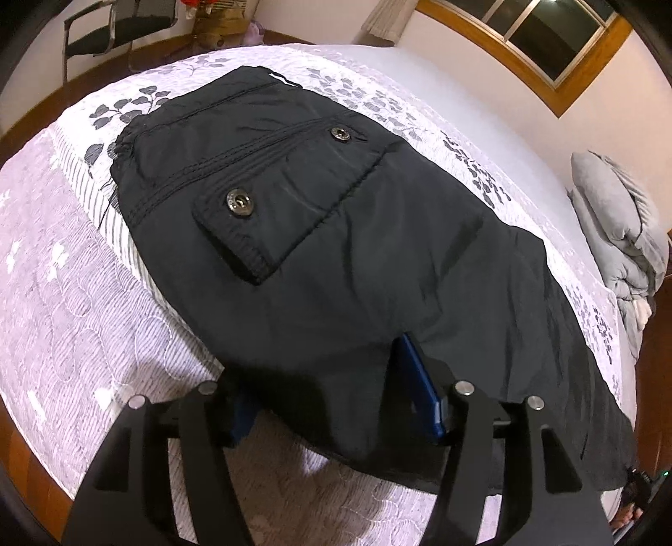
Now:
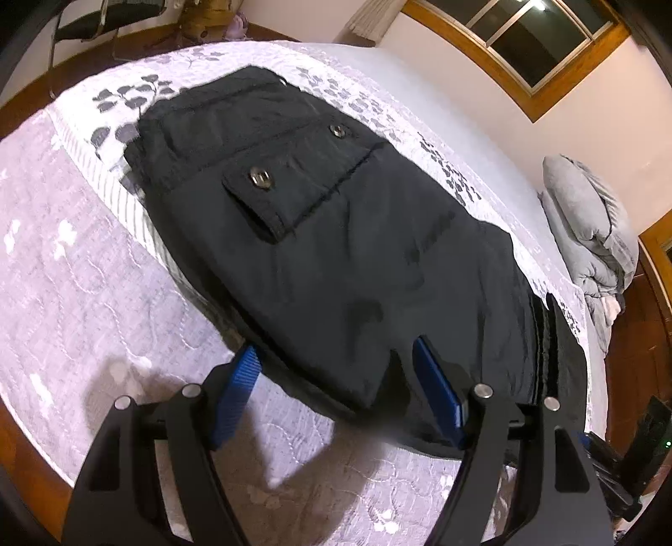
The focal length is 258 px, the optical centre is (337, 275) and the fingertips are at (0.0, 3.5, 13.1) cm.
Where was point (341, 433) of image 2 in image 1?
[336, 473]
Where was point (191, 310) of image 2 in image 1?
[176, 338]
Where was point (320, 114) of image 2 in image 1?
[321, 117]
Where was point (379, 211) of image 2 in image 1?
[391, 229]
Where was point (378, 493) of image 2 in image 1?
[376, 533]
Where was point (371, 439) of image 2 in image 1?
[371, 479]
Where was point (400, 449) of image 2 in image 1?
[405, 489]
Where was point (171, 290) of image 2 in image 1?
[156, 317]
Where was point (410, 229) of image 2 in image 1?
[427, 247]
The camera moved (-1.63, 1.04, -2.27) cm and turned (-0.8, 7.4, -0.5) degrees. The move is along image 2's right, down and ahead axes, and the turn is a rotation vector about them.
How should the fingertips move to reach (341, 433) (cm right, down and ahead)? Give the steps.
Same point in image 1: (336, 473)
Lens distortion: noticeable, but triangulation still works here
Without the rotation = (336, 473) rotated by (0.8, -7.4, 0.5) degrees = (301, 469)
Disparity in x = 301 - 341 = -40 px
Pixels from centre = 301 - 337 = -36 px
Depth = (focal length × move right - pixels from centre × move ahead) / disparity = (258 × (-1.63) - (-36) × (-2.27)) / (-40) = (-420.54 - 81.72) / (-40) = -502.26 / (-40) = 12.6 cm
Right of the camera ≈ 0.2 cm
Down from the camera ≈ 9.0 cm
Offset = (right, down, depth) - fingertips = (0.2, 9.0, 12.6) - (0.0, 3.5, 13.1) = (0.2, 5.5, -0.5) cm
Would closing now pinch that exact spot? no
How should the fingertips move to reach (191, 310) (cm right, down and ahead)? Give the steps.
Same point in image 1: (176, 338)
Lens distortion: too large to triangulate
Depth ≈ 11.5 cm
Right of the camera ≈ -7.4 cm
Down from the camera ≈ 1.8 cm
Offset = (right, down, depth) - fingertips = (-7.4, 1.8, 11.5) - (0.0, 3.5, 13.1) = (-7.4, -1.7, -1.6) cm
Would closing now pinch that exact spot? no
